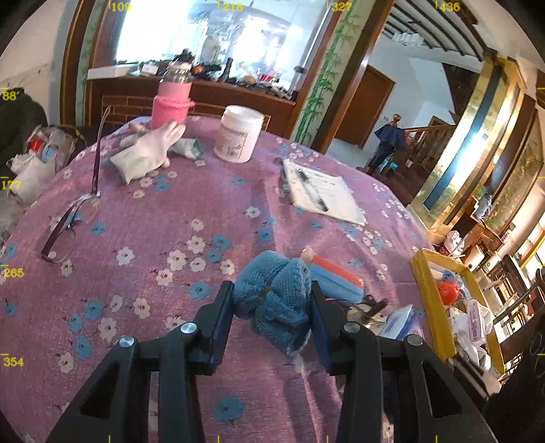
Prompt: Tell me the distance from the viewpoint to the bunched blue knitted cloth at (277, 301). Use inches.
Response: About 4.0 inches from the camera.

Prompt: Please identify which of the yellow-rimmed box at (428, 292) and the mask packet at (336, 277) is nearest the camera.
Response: The closer one is the mask packet.

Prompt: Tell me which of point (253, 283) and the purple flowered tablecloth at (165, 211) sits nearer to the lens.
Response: Closer: point (253, 283)

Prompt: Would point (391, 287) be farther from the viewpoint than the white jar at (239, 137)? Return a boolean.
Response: false

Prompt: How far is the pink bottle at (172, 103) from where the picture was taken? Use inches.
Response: The pink bottle at (172, 103) sits about 13.3 inches away.

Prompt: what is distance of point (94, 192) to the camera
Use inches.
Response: I'd estimate 9.0 inches.

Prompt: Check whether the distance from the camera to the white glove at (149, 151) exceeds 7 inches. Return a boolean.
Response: true

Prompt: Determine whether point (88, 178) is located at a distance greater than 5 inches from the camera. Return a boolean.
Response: true

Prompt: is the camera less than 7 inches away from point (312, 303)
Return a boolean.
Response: true

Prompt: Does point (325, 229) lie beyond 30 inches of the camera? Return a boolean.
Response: false

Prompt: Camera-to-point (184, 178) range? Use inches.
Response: It's about 13.5 inches away.

